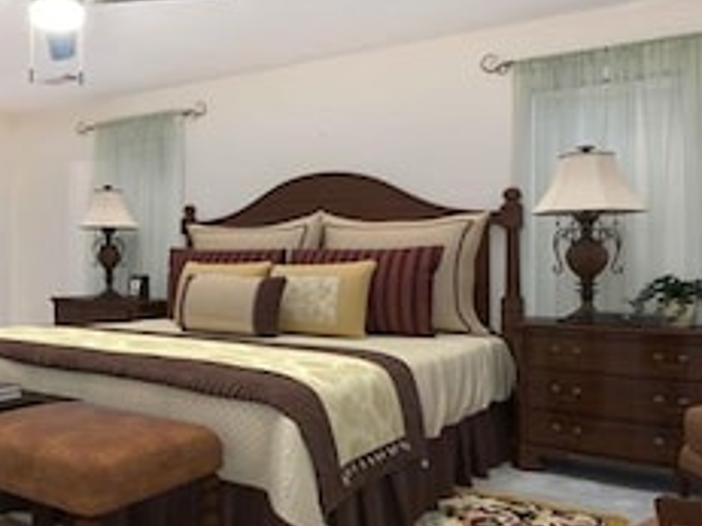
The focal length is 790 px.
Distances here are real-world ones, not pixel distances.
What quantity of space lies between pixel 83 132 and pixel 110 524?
4.25 metres

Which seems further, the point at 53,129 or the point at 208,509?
the point at 53,129

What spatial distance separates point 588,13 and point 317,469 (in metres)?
3.21

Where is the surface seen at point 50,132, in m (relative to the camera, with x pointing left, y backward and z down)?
(2.62, -6.43, -1.14)

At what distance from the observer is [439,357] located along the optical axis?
11.9 feet

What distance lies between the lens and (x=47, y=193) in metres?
6.44

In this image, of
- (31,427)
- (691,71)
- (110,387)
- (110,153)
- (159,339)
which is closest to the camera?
(31,427)

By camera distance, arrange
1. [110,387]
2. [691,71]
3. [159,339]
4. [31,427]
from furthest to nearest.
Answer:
1. [691,71]
2. [159,339]
3. [110,387]
4. [31,427]

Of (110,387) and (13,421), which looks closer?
(13,421)

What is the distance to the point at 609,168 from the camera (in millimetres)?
4190

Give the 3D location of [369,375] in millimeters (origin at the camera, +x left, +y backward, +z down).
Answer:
(-30, -2967, 405)

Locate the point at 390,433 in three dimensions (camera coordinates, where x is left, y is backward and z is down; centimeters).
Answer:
(-10, -297, 61)

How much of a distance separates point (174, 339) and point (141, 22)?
1.86m

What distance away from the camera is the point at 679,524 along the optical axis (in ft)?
5.47

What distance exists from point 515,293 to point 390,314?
71cm

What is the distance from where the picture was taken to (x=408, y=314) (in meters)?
4.26

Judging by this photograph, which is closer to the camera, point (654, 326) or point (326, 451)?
point (326, 451)

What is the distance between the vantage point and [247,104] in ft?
18.0

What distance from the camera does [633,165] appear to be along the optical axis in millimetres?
4500

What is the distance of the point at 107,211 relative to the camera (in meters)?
5.49

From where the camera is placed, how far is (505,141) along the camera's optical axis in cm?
479

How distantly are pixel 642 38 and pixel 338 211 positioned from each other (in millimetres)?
1806

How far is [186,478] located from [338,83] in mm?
3448
